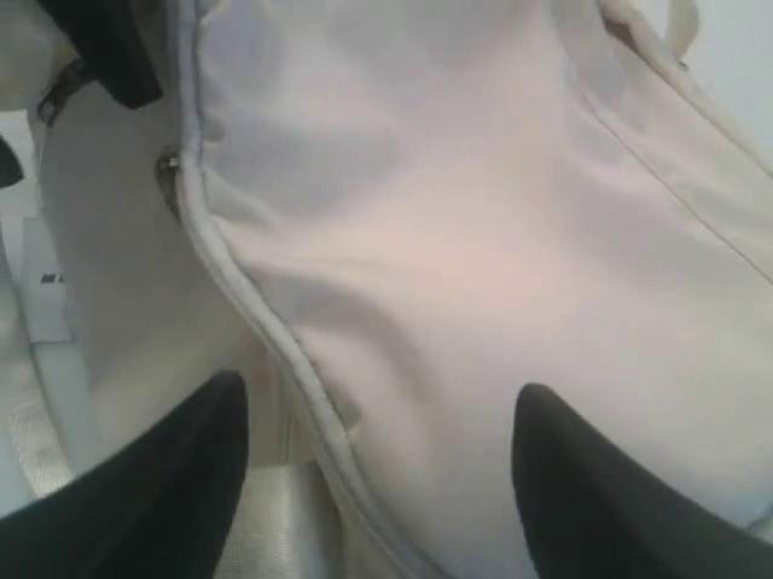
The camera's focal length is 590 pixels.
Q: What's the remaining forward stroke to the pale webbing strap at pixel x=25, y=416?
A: 14.9 cm
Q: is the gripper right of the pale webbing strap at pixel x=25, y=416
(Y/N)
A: Y
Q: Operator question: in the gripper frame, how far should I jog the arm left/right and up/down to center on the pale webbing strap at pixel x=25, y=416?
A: 17.3 cm left, 10.0 cm down
